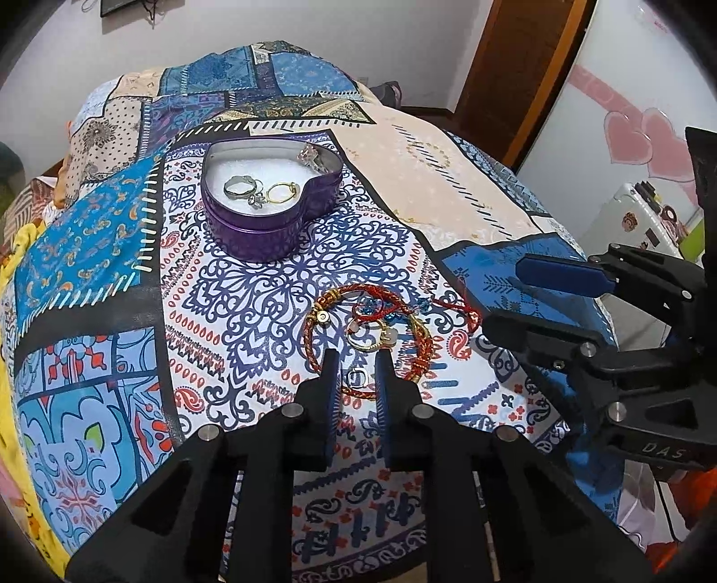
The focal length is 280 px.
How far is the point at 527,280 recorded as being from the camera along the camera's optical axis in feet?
0.450

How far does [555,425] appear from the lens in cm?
9.4

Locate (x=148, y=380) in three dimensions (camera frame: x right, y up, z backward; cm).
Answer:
(-10.7, -4.7, -10.4)

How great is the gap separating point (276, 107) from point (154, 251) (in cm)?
22.6

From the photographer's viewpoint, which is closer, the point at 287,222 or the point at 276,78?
the point at 287,222

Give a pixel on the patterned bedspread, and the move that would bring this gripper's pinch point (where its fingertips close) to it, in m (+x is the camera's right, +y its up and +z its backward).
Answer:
(250, 288), offset (-0.059, 0.035, -0.012)

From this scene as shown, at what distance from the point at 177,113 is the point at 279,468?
614 mm

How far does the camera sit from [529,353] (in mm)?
92

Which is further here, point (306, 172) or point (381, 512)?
point (306, 172)

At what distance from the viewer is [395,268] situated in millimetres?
160

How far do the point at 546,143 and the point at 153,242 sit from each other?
127.0cm

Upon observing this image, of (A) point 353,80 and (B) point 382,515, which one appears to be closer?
(B) point 382,515

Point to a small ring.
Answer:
(356, 378)

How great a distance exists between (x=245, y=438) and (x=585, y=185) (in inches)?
45.80

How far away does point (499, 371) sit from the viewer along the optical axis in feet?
0.392

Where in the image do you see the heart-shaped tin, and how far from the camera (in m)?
(268, 215), 0.131 m

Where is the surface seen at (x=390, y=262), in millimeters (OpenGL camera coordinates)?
(18, 16, -162)

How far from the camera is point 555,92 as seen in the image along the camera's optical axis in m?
0.659

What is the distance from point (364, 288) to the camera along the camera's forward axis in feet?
0.489

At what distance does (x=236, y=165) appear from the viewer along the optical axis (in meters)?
0.171
